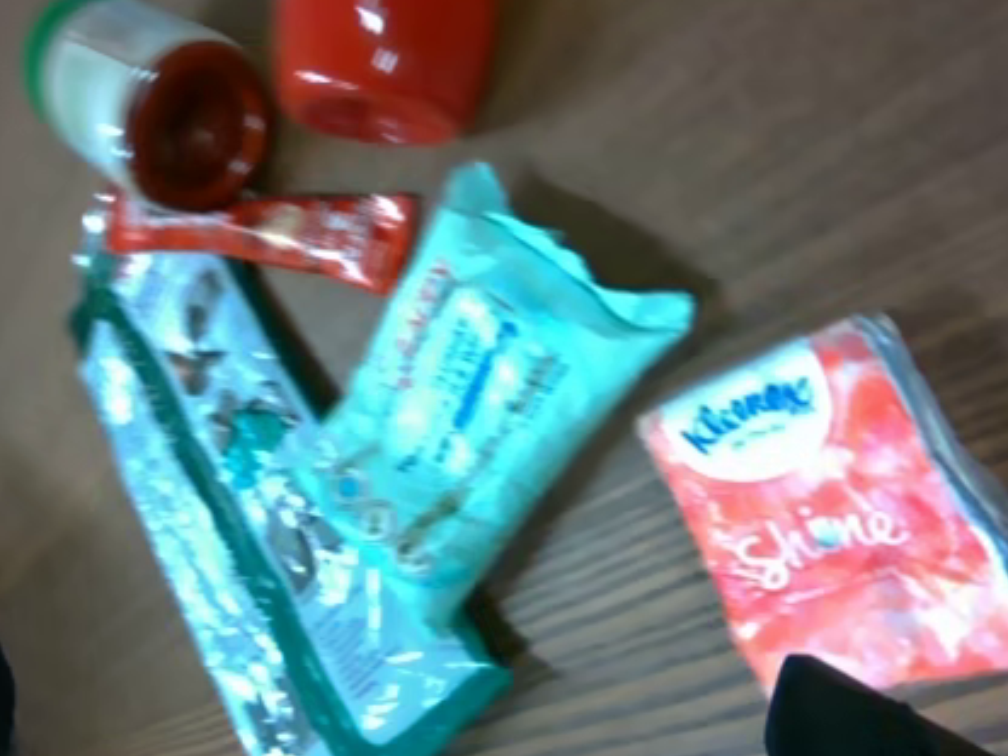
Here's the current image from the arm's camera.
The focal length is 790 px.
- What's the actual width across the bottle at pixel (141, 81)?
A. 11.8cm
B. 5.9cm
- B
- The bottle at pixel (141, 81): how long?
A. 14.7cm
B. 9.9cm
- B
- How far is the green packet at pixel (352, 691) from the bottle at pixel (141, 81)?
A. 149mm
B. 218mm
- B
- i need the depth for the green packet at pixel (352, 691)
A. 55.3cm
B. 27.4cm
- B
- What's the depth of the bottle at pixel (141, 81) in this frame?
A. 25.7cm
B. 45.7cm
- A
